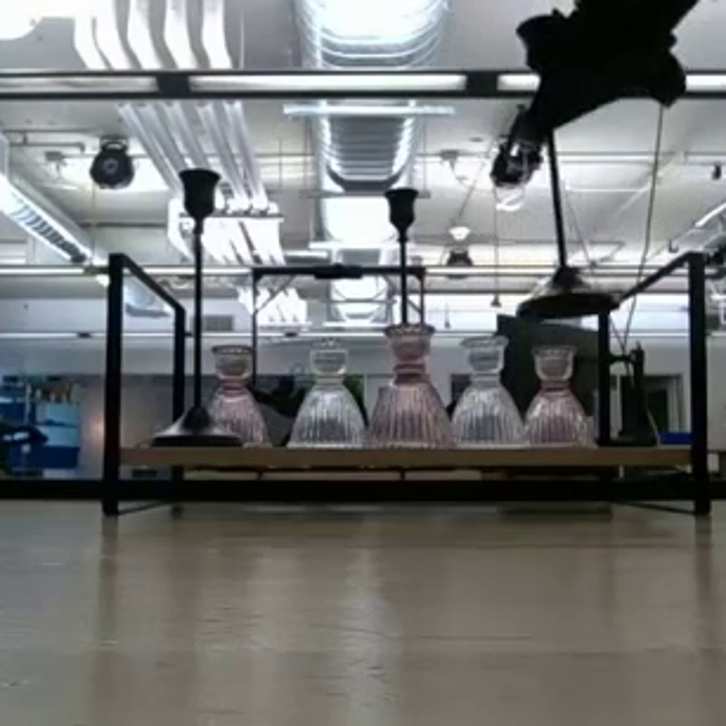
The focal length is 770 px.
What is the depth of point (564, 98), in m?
0.519
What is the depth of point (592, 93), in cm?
51.4
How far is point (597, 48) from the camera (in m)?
0.483
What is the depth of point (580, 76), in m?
0.507
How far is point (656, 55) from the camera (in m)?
0.550
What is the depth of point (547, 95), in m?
0.527
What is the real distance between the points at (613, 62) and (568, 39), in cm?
4.0
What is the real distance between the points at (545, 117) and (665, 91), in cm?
9.6
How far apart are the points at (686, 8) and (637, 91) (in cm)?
5.8
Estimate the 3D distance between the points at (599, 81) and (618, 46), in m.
0.023
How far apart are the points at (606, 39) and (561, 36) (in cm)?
3.9
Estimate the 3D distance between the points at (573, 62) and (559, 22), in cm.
2.9
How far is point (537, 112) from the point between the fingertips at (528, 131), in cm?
1.7
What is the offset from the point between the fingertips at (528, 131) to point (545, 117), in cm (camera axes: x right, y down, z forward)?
0.7, -0.4, -1.7
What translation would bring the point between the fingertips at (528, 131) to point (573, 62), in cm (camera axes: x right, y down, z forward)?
2.2, -3.5, -3.4
